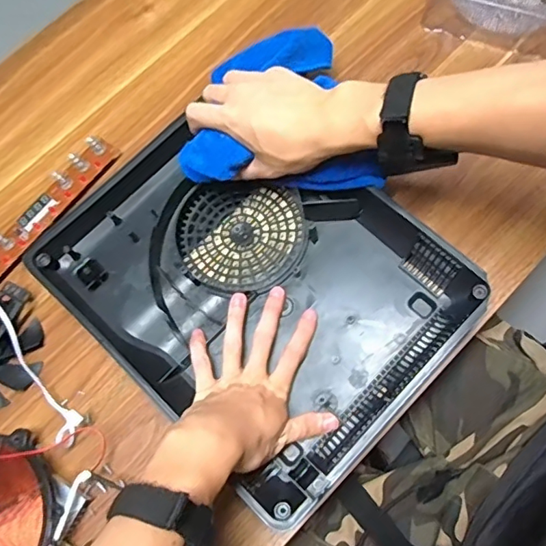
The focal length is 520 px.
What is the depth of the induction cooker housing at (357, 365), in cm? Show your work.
Edges: (128, 162), (393, 425)
Physical size ≈ 34.6 cm
Size in the image = √((393 − 128)² + (425 − 162)²) = 373 px
Distance = focal length × physical size ÷ size in the image = 520 × 34.6 ÷ 373 = 48.2 cm
